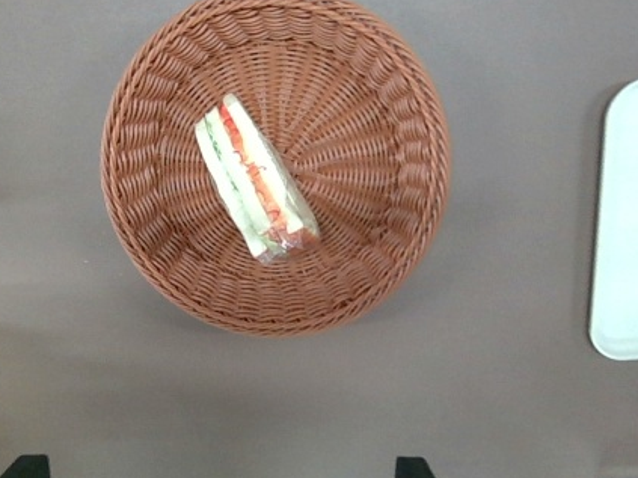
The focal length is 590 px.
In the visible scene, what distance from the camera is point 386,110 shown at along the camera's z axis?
0.528 m

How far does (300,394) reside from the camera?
0.607 meters

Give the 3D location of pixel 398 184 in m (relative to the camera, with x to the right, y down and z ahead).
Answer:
(0.071, -0.048, 0.540)

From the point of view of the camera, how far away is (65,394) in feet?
1.962

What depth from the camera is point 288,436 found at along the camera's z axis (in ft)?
2.030

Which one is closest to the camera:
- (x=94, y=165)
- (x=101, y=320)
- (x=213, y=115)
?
(x=213, y=115)

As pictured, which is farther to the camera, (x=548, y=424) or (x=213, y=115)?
(x=548, y=424)

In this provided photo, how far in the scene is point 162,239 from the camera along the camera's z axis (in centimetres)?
53.2

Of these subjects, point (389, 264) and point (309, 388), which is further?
point (309, 388)

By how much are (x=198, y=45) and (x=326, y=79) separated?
11.2 centimetres

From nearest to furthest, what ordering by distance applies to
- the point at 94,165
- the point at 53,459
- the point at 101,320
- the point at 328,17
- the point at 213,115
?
the point at 328,17
the point at 213,115
the point at 94,165
the point at 101,320
the point at 53,459

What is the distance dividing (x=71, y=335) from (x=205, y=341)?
0.140 metres

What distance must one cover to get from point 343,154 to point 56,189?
0.274 metres

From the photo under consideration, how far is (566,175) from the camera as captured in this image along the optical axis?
1.843 feet

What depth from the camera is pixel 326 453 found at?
626 mm

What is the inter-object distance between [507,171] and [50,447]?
557mm

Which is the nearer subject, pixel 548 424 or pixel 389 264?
pixel 389 264

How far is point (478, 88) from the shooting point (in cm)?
53.9

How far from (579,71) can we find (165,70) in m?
0.359

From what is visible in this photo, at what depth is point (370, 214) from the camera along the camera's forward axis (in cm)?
55.0

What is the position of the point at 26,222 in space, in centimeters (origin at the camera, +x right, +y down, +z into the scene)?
(-28.6, -1.7, 55.2)

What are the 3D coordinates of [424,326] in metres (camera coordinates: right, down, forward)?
(0.105, 0.088, 0.593)

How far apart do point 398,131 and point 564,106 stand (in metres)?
0.152
